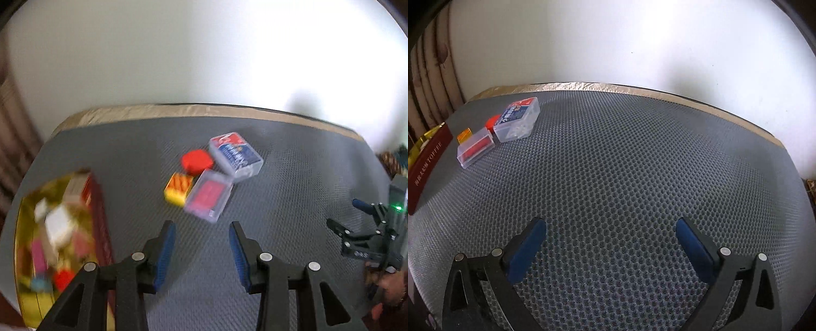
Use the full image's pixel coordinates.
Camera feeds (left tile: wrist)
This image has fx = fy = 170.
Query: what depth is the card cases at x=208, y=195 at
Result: Roughly 0.243 m from the viewpoint.
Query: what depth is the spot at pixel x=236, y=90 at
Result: Roughly 0.484 m from the viewpoint.
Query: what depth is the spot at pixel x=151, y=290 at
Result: Roughly 0.058 m from the viewpoint.
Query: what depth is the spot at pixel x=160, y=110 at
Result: Roughly 0.434 m from the viewpoint.
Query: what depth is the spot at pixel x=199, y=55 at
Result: Roughly 0.400 m from the viewpoint.
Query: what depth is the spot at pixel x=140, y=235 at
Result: Roughly 0.213 m from the viewpoint.
